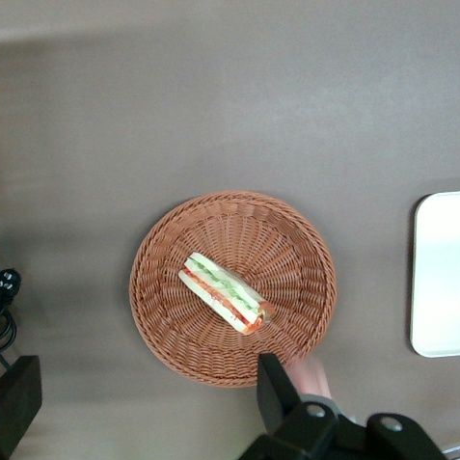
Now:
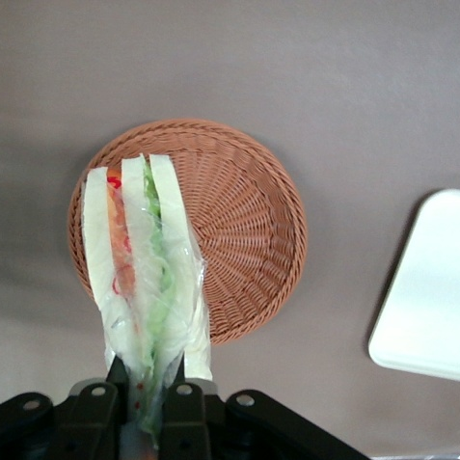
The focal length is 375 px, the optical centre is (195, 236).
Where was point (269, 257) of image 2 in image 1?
[304, 286]
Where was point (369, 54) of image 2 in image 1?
[337, 108]
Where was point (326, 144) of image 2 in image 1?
[324, 183]
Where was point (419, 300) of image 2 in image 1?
[441, 290]
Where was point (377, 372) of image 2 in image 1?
[427, 364]
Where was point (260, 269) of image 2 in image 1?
[299, 299]
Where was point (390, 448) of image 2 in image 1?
out of view
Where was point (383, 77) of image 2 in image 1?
[353, 122]
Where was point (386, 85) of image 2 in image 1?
[357, 127]
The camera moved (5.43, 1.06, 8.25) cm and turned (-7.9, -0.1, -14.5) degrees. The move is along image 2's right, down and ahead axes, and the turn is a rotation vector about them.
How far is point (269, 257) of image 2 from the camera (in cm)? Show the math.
Same point in image 1: (304, 286)
Lens distortion: small
Without the rotation = (304, 286) rotated by (7.9, 0.1, 14.5) degrees = (294, 260)
Parallax in x = 294 - 269 = 25 px
Pixels from centre = 294 - 195 = 99 px
Depth = (focal length * move right - pixels from centre * move ahead) / parallax = (375 * 5.43 - 99 * 8.25) / 25 = (2036.25 - 816.75) / 25 = 1219.5 / 25 = 48.8 cm
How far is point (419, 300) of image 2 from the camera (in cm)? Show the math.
Same point in image 1: (441, 290)
Lens distortion: small
Without the rotation = (441, 290) rotated by (7.9, 0.1, 14.5) degrees = (422, 297)
Parallax in x = 422 - 419 = 3 px, too small to triangulate
Depth by eye ≈ 51.3 cm
